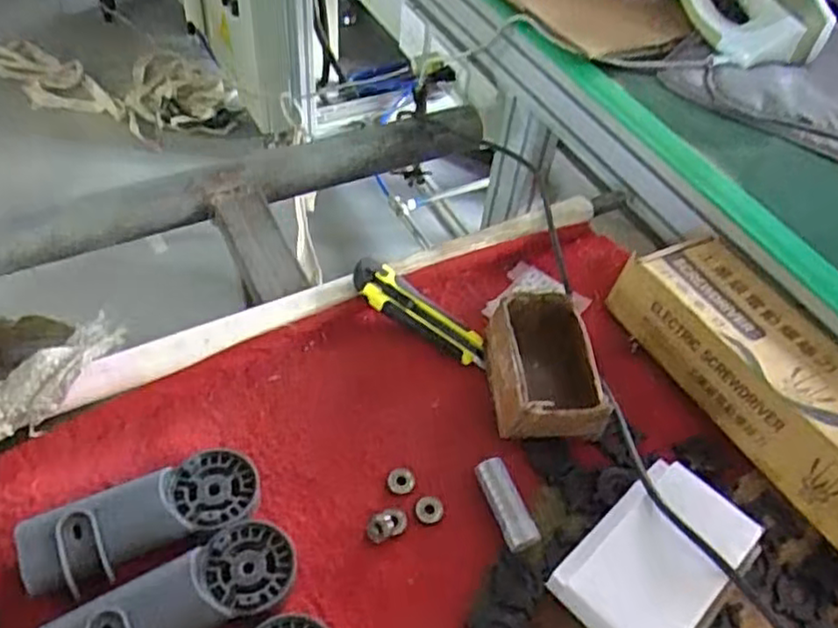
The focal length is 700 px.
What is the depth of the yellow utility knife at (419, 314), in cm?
66.4
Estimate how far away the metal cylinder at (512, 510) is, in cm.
55.9
